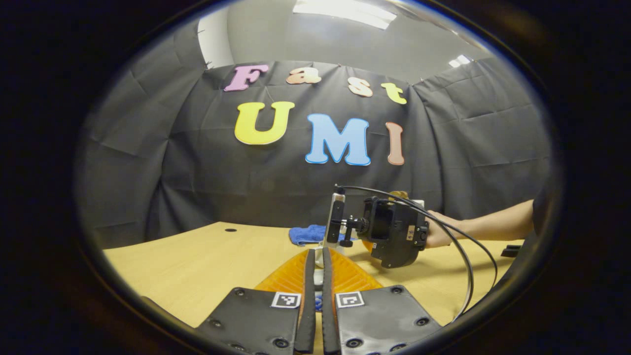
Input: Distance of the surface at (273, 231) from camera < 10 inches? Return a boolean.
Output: false
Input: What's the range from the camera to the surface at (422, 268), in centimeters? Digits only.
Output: 28.2
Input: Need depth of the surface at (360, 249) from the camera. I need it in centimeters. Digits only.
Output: 49.1
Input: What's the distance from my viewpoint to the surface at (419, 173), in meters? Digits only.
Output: 0.902
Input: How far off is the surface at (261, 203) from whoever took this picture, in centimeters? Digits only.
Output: 78.3
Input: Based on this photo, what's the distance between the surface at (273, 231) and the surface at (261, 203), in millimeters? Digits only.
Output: 178
